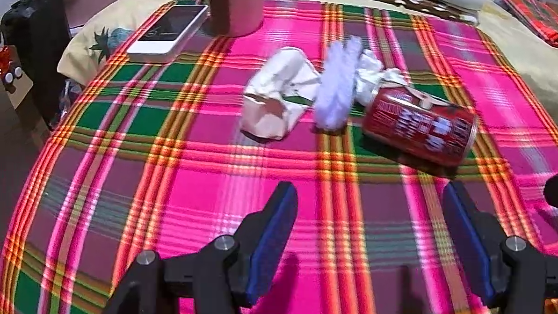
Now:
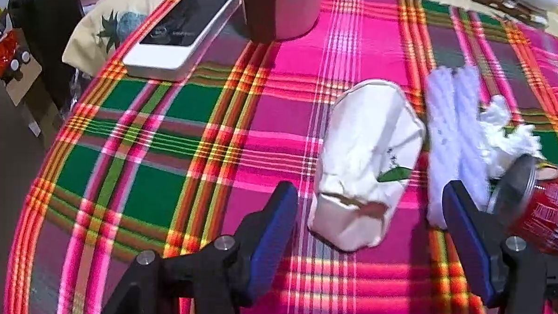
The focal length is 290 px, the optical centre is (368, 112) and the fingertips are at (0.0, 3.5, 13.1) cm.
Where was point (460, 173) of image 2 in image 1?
[334, 92]
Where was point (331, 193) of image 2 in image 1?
[248, 94]
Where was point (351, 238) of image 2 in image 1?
[263, 128]
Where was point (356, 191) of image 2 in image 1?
[262, 91]
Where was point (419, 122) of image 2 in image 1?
[317, 73]
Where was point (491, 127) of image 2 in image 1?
[365, 71]
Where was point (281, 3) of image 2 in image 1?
[233, 11]
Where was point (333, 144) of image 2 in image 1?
[255, 76]
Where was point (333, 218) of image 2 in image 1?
[250, 112]
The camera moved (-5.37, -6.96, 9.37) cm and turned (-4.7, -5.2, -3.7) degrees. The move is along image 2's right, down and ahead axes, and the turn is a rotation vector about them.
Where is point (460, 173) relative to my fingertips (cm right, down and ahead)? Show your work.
Same point in image 1: (334, 92)
Lens distortion: small
Without the rotation = (334, 92) rotated by (4.7, 5.2, 3.7) degrees = (362, 67)
Parallax in y = 67 - 173 = -106 px
Pixels from centre = 67 - 112 = -45 px
Depth = (focal length * move down - pixels from centre * move ahead) / parallax = (290 * (-6.96) - (-45) * 9.37) / (-106) = (-2018.4 - (-421.65)) / (-106) = -1596.75 / (-106) = 15.1 cm
Right of the camera: about 5.1 cm
Down from the camera: about 3.4 cm
From the fingertips = (right, down, depth) - fingertips = (5.1, 3.4, 15.1) - (0.0, 3.5, 13.1) = (5.1, -0.1, 2.0) cm
Between the fingers? no
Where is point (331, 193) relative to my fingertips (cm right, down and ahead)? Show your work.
Same point in image 1: (248, 94)
Lens distortion: small
Without the rotation = (248, 94) rotated by (4.7, 5.2, 3.7) degrees = (279, 64)
Parallax in y = 64 - 193 = -129 px
Pixels from centre = 64 - 112 = -48 px
Depth = (focal length * move down - pixels from centre * move ahead) / parallax = (290 * (-6.96) - (-48) * 9.37) / (-129) = (-2018.4 - (-449.76)) / (-129) = -1568.64 / (-129) = 12.2 cm
Right of the camera = (x - centre x) * depth / focal length = (331 - 368) * 12.2 / 290 = -1.6 cm
Down from the camera = (y - centre y) * depth / focal length = (193 - 112) * 12.2 / 290 = 3.4 cm
From the fingertips = (right, down, depth) - fingertips = (-1.6, 3.4, 12.2) - (0.0, 3.5, 13.1) = (-1.6, -0.1, -0.9) cm
Between the fingers? yes
